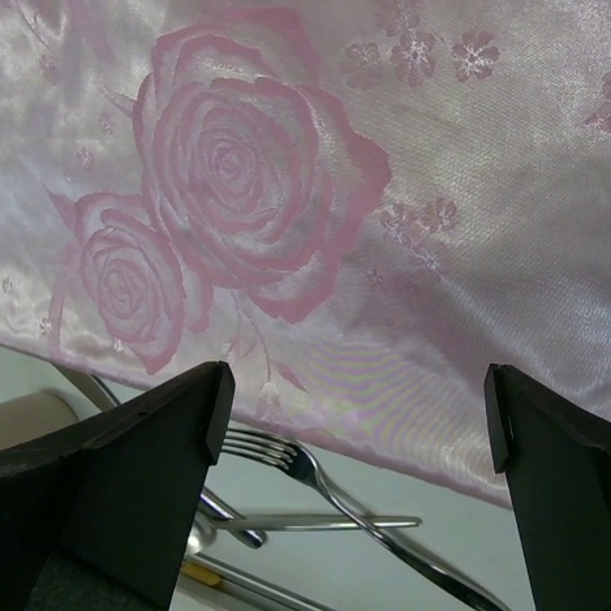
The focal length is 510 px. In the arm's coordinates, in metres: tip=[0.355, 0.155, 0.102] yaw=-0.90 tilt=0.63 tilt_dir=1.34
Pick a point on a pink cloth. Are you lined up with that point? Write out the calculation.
Pink cloth: at (360, 201)
Spot straight below the gripper: (440, 289)
Error right in the picture ≈ -0.036 m
Error up in the picture ≈ 0.035 m
Picture right, in the arm's axes = (cos(yaw), sin(yaw)) = (cos(-0.90), sin(-0.90)) = (0.622, -0.783)
Picture up, in the arm's axes = (-sin(yaw), cos(yaw)) = (0.783, 0.622)
Move = error right × picture right + error up × picture up = -0.036 × (0.622, -0.783) + 0.035 × (0.783, 0.622) = (0.005, 0.050) m
Target = tip + move = (0.355, 0.155) + (0.005, 0.050) = (0.360, 0.205) m
Distance to move = √(0.005² + 0.050²) = 0.050 m
Lined up (within 0.02 m)? 0.050 ≥ 0.02, so no
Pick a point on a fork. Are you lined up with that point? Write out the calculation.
Fork: at (265, 448)
Spot straight below the gripper: (440, 289)
Error right in the picture ≈ -0.104 m
Error up in the picture ≈ -0.119 m
Picture right, in the arm's axes = (cos(yaw), sin(yaw)) = (cos(-0.90), sin(-0.90)) = (0.622, -0.783)
Picture up, in the arm's axes = (-sin(yaw), cos(yaw)) = (0.783, 0.622)
Move = error right × picture right + error up × picture up = -0.104 × (0.622, -0.783) + (-0.119) × (0.783, 0.622) = (-0.158, 0.007) m
Target = tip + move = (0.355, 0.155) + (-0.158, 0.007) = (0.197, 0.162) m
Distance to move = √((-0.158)² + 0.007²) = 0.158 m
Lined up (within 0.02 m)? 0.158 ≥ 0.02, so no
